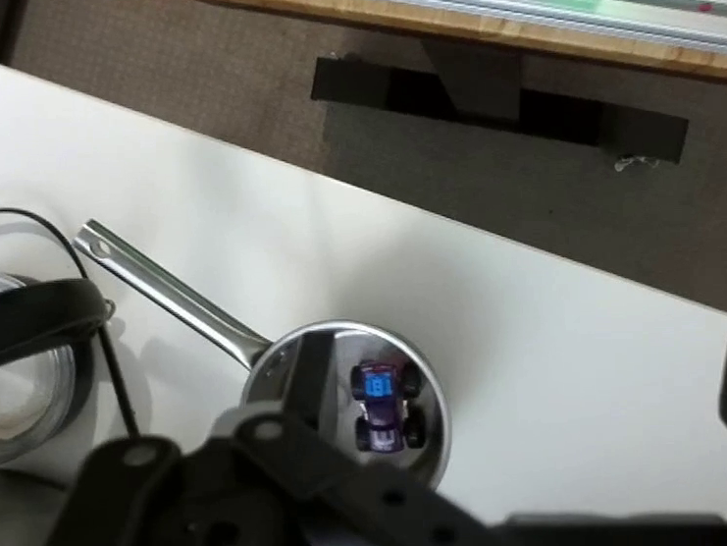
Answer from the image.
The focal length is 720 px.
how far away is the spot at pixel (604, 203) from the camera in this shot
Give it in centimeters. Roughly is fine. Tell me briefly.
The distance between the lens and the spot at pixel (604, 203) is 127 cm.

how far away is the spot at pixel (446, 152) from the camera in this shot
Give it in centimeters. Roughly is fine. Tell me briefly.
The distance between the lens and the spot at pixel (446, 152) is 133 cm.

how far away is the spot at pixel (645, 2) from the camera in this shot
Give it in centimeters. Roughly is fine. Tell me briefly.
The distance between the lens and the spot at pixel (645, 2) is 51 cm.

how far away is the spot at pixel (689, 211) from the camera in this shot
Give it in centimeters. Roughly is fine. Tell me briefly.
The distance between the lens and the spot at pixel (689, 211) is 124 cm.

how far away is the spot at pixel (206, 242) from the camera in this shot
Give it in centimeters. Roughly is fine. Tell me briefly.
The distance between the lens and the spot at pixel (206, 242) is 60 cm.

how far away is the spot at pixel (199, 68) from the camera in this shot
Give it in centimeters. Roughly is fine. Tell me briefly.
The distance between the lens and the spot at pixel (199, 68) is 142 cm.

